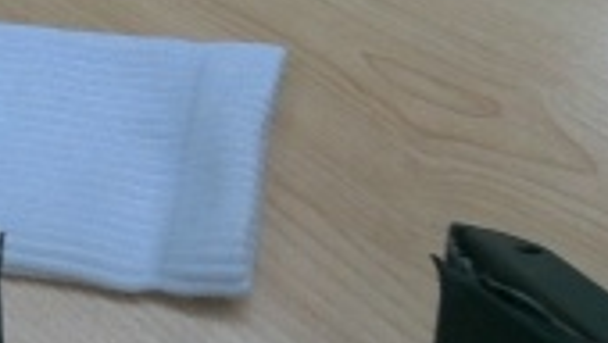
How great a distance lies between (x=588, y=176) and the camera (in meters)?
0.20

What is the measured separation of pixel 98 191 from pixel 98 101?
26mm

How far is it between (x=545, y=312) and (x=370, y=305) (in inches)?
3.61

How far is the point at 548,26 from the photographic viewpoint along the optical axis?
0.741 feet

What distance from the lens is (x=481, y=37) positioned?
221 millimetres

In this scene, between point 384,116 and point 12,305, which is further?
point 384,116

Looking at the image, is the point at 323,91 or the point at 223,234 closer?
the point at 223,234

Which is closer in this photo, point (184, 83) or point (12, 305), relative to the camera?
point (12, 305)

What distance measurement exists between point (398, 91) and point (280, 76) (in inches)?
1.19

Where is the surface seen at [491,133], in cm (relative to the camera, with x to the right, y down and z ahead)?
(4.5, -0.9, 20.5)

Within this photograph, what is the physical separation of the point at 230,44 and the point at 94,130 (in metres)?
0.04

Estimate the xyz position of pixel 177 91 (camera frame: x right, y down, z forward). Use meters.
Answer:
(-0.032, -0.020, 0.193)

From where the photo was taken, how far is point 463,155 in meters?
0.20

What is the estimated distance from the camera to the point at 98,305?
166 millimetres

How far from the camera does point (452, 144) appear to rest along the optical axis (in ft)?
0.66

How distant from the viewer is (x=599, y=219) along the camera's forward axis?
0.20 meters

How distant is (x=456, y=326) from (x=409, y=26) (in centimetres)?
13.4

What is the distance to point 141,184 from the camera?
0.18 meters

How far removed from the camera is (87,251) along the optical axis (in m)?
0.17

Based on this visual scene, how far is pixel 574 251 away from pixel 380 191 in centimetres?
4.4

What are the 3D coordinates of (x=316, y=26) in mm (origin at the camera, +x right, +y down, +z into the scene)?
(2, -39, 217)
